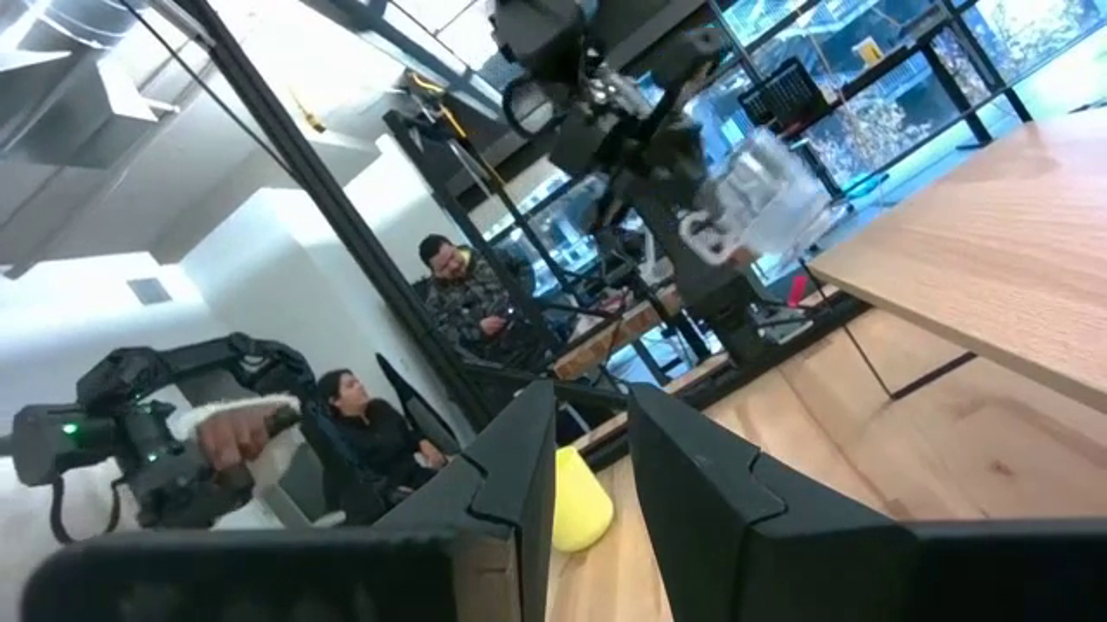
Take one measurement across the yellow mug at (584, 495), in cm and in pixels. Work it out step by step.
Real size ≈ 9.2 cm
Endpoints: (582, 549), (586, 463)
Apparent size = √((586 − 582)² + (549 − 463)²) = 86 px
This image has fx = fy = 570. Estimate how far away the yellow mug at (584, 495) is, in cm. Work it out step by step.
Depth = focal length × real size / apparent size = 570 × 9.2 / 86 = 61.0 cm
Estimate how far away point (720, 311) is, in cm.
73.2
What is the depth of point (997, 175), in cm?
38.3
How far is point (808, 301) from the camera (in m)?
0.791
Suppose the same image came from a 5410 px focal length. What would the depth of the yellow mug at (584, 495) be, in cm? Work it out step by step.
Depth = focal length × real size / apparent size = 5410 × 9.2 / 86 = 578.7 cm
